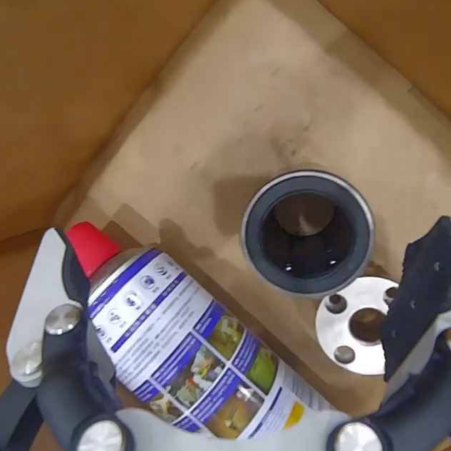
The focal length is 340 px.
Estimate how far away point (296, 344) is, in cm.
21.0
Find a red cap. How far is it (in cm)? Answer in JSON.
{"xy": [94, 249], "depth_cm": 17.8}
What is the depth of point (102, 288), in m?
0.160
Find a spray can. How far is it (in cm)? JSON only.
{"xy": [176, 348], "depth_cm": 15.8}
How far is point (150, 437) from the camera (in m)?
0.062
